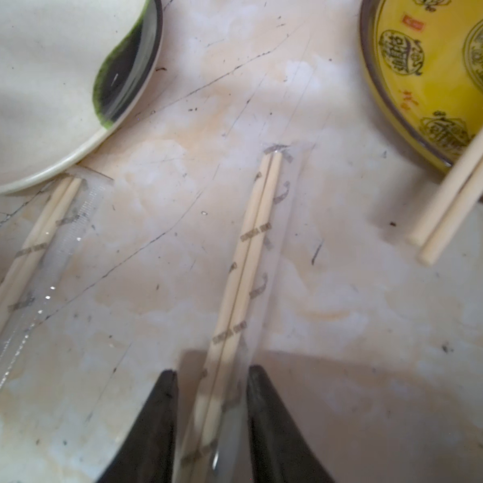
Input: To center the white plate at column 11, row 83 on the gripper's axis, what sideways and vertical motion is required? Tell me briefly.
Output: You'd move 4.5 in to the left and 3.6 in up.
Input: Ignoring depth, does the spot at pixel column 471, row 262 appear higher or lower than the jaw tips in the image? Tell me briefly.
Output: In the image, the spot at pixel column 471, row 262 appears higher than the jaw tips.
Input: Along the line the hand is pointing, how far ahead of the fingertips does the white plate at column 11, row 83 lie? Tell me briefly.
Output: Roughly 4.3 in.
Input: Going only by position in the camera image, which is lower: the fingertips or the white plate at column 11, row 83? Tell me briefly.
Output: The fingertips are lower in the camera image.
